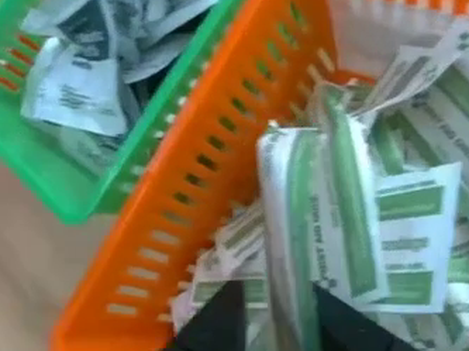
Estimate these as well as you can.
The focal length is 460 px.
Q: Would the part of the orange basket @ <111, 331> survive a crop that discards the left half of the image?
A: no
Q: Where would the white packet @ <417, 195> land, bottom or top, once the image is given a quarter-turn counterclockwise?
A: top
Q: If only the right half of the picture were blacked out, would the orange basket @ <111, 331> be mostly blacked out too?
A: no
